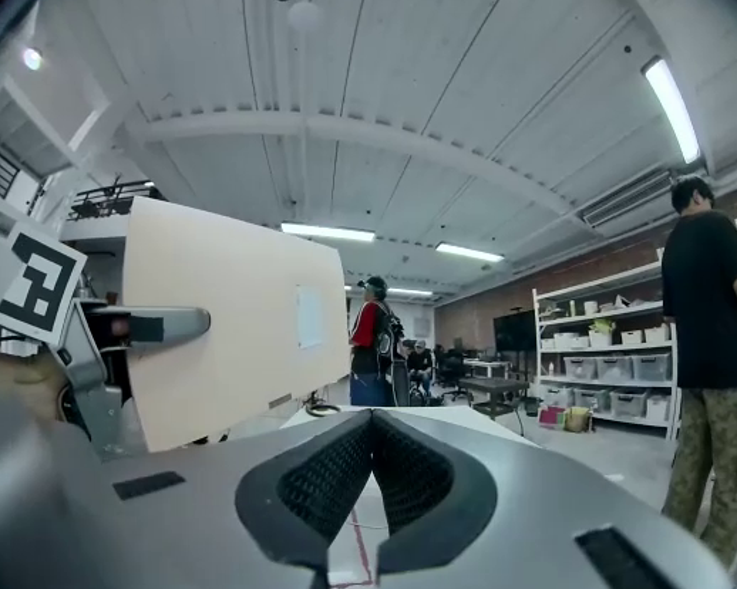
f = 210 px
Query: what is distance of the point at x=460, y=414 to the camera
Answer in a sentence.
Result: It's about 2.8 ft away.
Query: Need depth of the point at x=188, y=197 from the camera. Tell me briefly.
Result: 7.8 ft or so.
Query: What's the as-the-crow-flies distance from the point at x=290, y=188 to the point at x=460, y=414? Tell me briefly.
Result: 9.1 ft or so.
Query: What distance separates the point at x=251, y=195 from the camera? Tell me briefly.
Result: Roughly 8.2 ft.
Query: which of the point at x=290, y=188 and the point at x=409, y=137 does the camera see from farther away
Answer in a sentence.
Result: The point at x=290, y=188 lies farther out.
Query: Checking: how far is the point at x=524, y=278 from my camera right now? Tell me briefly.
Result: About 12.1 ft from the camera.
Query: Tell me if the point at x=271, y=424 is nearer to the camera than 3.4 ft.
Result: No
Query: Straight-line distance, the point at x=271, y=424 to the point at x=524, y=278? Tell me briefly.
Result: Roughly 16.1 ft in a straight line.
